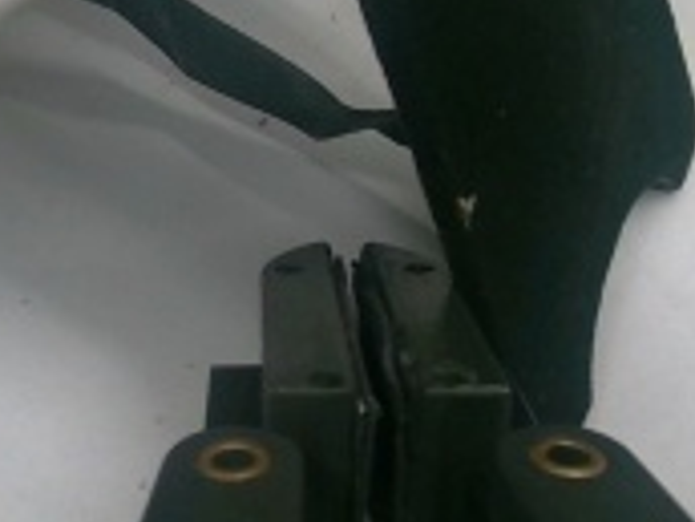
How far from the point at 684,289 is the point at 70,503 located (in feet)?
0.292

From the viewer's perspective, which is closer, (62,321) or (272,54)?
(62,321)

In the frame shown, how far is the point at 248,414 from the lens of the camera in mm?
79

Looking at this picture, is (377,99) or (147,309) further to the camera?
(377,99)

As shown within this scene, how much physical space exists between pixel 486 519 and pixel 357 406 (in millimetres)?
13

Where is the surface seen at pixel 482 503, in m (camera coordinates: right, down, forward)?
(0.011, 0.019, 0.071)

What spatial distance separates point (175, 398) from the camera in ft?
0.379

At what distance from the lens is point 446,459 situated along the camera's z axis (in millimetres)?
72

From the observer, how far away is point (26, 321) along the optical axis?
4.74 inches

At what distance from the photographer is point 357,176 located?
137mm

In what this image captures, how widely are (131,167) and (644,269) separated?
0.257 ft

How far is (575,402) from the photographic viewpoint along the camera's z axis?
0.346ft

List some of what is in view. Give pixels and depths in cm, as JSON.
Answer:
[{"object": "thin black strap", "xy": [187, 30], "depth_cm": 14.9}]

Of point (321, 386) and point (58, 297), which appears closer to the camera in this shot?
point (321, 386)

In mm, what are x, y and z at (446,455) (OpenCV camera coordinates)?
(8, 16, 72)

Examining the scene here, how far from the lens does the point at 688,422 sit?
4.63 inches

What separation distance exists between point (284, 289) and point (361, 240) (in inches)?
1.69

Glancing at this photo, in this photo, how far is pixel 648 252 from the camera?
132mm
